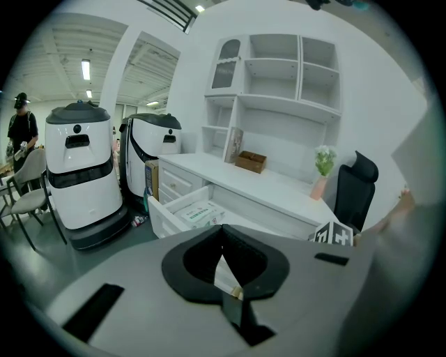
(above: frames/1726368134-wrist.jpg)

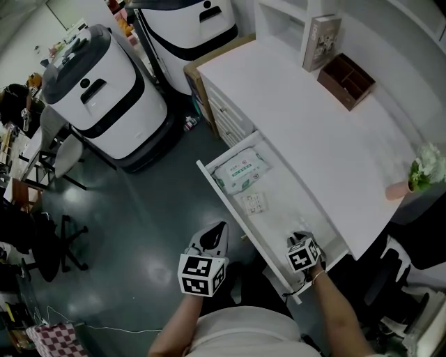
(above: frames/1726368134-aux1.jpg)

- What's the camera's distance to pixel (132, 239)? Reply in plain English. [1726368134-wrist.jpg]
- That's 0.694 m.
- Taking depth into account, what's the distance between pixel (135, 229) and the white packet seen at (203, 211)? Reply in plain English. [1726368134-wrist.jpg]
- It's about 0.993 m.
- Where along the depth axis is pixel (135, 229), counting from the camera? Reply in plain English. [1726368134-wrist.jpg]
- The depth is 0.792 m.
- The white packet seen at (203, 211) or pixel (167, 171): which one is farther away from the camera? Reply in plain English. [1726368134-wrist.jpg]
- That's pixel (167, 171).
